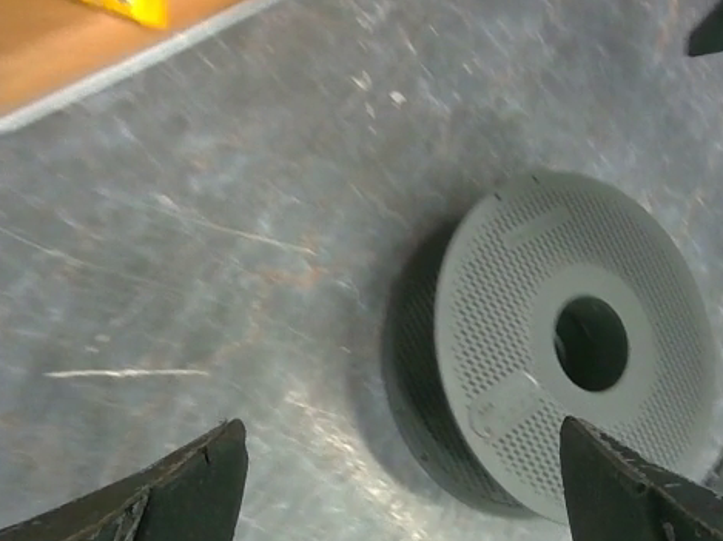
Tell me whether the jaws would still fall short of the perforated spool located at (x=555, y=239) once pushed 40 cm along their axis.
No

How far does the yellow snack bag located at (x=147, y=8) sit from the gripper fingertips? Give it in centimeters. Answer in a sentence.
The distance from the fingertips to the yellow snack bag is 27.1 cm.

The perforated spool located at (x=555, y=239) is on the left or the right of the end effector? Answer in a sentence.
Relative to the end effector, the perforated spool located at (x=555, y=239) falls on the right.

